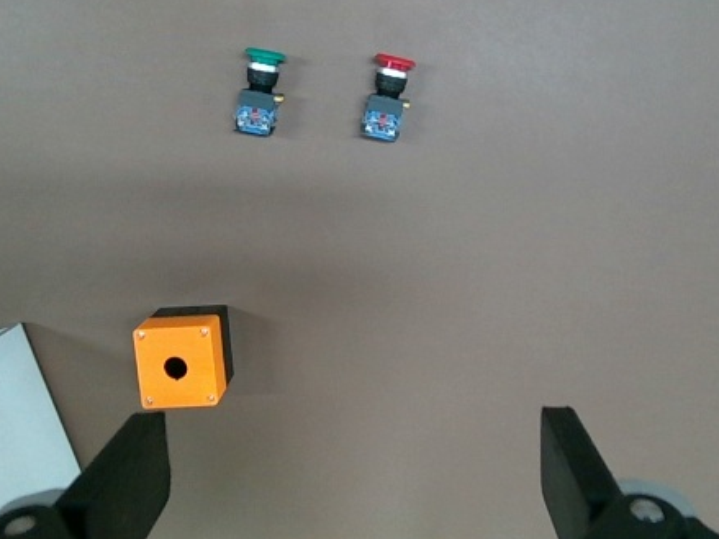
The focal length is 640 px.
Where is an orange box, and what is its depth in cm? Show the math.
Pixel: (184, 354)
Opposite edges: (136, 361), (229, 354)
Size in the image = sqrt((229 - 136)**2 + (361 - 354)**2) = 93 px
True size ~ 8.4 cm
Distance = focal length * true size / size in the image = 640 * 8.4 / 93 = 57.8 cm
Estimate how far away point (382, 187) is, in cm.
62.4
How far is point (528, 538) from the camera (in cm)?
68.0
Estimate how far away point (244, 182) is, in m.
0.623
